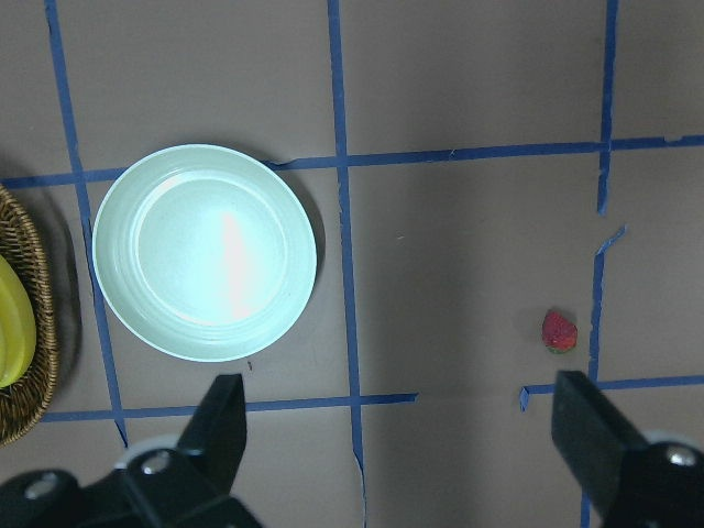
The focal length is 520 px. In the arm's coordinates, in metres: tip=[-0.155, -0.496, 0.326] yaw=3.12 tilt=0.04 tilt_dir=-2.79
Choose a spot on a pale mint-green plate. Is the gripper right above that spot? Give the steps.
Pale mint-green plate: pixel (204, 244)
Where the gripper would land: (369, 236)
Error right in the picture: about -0.153 m
Error up in the picture: about -0.003 m
Picture right, in the arm's axes = (cos(yaw), sin(yaw)) = (cos(3.12), sin(3.12)) = (-1.000, 0.022)
Picture up, in the arm's axes = (-sin(yaw), cos(yaw)) = (-0.022, -1.000)
Move = error right * picture right + error up * picture up = -0.153 * (-1.000, 0.022) + (-0.003) * (-0.022, -1.000) = (0.153, 0.000) m
Goal = tip + move = (-0.155, -0.496) + (0.153, 0.000) = (-0.002, -0.496) m
Distance to move = sqrt(0.153^2 + 0.000^2) = 0.153 m
Lined up (within 0.02 m)? 0.153 >= 0.02, so no
